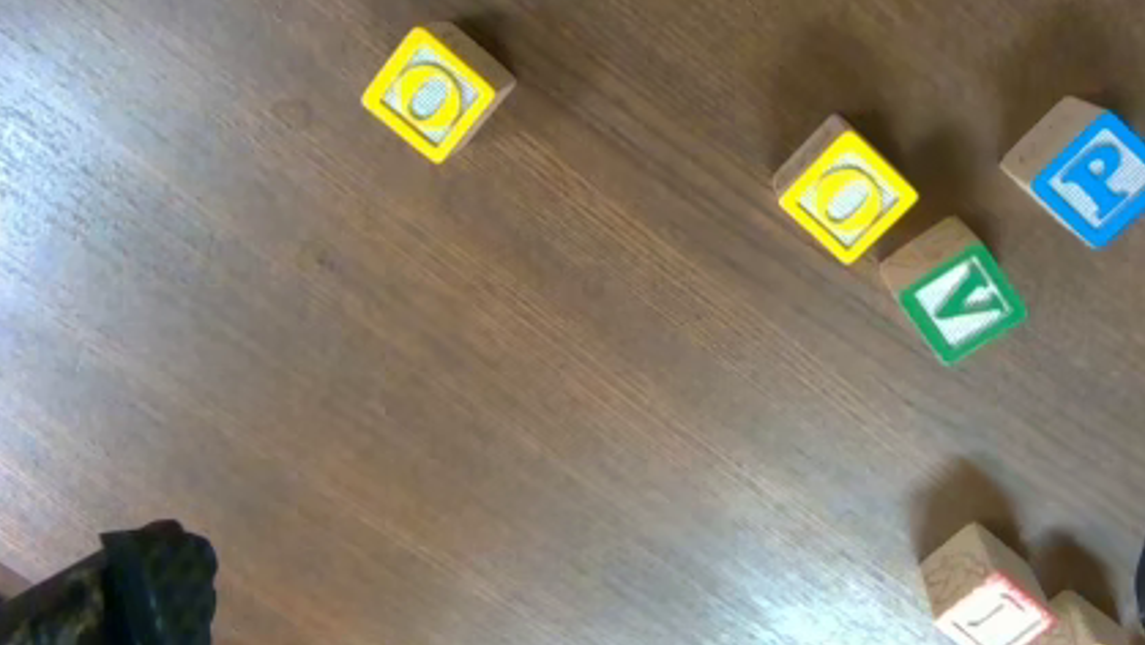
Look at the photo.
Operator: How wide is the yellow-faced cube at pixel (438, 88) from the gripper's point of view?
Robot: approximately 1.3 inches
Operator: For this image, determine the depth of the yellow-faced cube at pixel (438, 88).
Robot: approximately 10.4 inches
